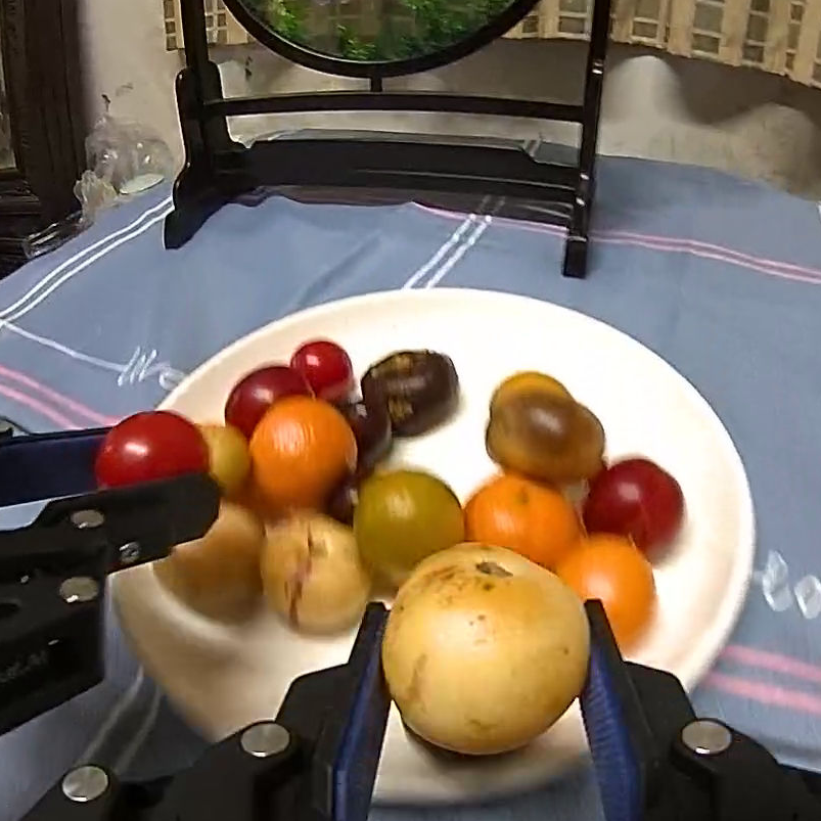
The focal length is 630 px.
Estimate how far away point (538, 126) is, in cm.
100.8
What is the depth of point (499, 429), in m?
0.225
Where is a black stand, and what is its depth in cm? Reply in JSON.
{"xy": [396, 142], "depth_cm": 46.2}
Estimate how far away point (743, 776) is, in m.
0.068
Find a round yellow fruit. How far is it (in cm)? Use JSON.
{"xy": [488, 648], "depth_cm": 9.3}
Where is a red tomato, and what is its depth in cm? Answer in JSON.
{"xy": [150, 449], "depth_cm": 14.7}
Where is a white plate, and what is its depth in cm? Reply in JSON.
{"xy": [702, 428], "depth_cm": 26.0}
